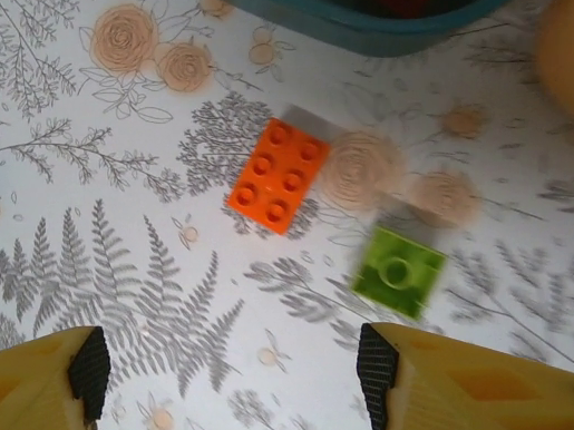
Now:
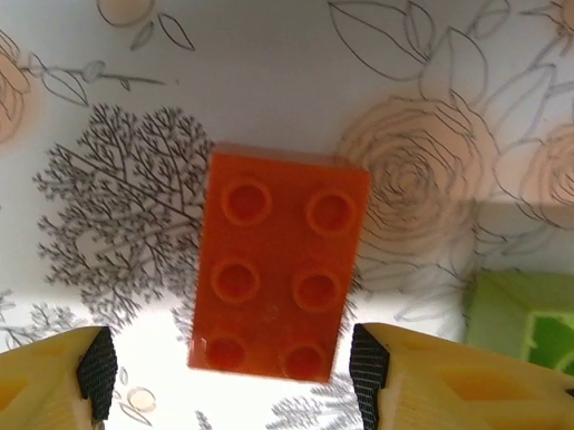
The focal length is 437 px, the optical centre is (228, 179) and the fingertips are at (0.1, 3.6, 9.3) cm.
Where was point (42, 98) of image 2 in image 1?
[211, 80]
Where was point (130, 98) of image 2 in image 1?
[247, 92]
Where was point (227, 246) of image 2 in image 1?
[264, 151]
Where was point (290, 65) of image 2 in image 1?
[319, 102]
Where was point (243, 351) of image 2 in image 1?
[251, 201]
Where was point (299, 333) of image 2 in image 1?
[279, 199]
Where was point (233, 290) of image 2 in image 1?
[258, 172]
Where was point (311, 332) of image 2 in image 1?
[284, 201]
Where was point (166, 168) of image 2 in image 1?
[249, 127]
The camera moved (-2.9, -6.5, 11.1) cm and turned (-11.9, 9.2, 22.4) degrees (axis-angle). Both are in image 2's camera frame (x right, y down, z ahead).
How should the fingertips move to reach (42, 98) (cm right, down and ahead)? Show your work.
Same point in image 1: (211, 80)
Lens distortion: small
Without the rotation = (211, 80) rotated by (11.9, -9.2, -22.4) degrees = (78, 7)
Shift in y = 7 - 98 = -91 px
Pixels from centre = 7 - 179 = -172 px
Depth = (focal length · move down - pixels from centre · move ahead) / shift = (437 · (-6.5) - (-172) · 11.1) / (-91) = (-2840.5 - (-1909.2)) / (-91) = -931.3 / (-91) = 10.2 cm
Right of the camera = (x - centre x) · depth / focal length = (42 - 228) · 10.2 / 437 = -4.3 cm
Down from the camera = (y - centre y) · depth / focal length = (98 - 179) · 10.2 / 437 = -1.9 cm
From the fingertips = (right, down, depth) - fingertips = (-4.3, -1.9, 10.2) - (0.1, 3.6, 9.3) = (-4.4, -5.5, 0.9) cm
If I closed now, would that point be between the fingertips? no
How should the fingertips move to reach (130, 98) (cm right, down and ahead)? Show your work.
Same point in image 1: (247, 92)
Lens distortion: small
Without the rotation = (247, 92) rotated by (11.9, -9.2, -22.4) degrees = (121, 6)
Shift in y = 6 - 98 = -92 px
Pixels from centre = 6 - 179 = -173 px
Depth = (focal length · move down - pixels from centre · move ahead) / shift = (437 · (-6.5) - (-173) · 11.1) / (-92) = (-2840.5 - (-1920.3)) / (-92) = -920.2 / (-92) = 10.0 cm
Right of the camera = (x - centre x) · depth / focal length = (130 - 228) · 10.0 / 437 = -2.2 cm
Down from the camera = (y - centre y) · depth / focal length = (98 - 179) · 10.0 / 437 = -1.9 cm
From the fingertips = (right, down, depth) - fingertips = (-2.2, -1.9, 10.0) - (0.1, 3.6, 9.3) = (-2.3, -5.5, 0.7) cm
If I closed now, would that point be between the fingertips? no
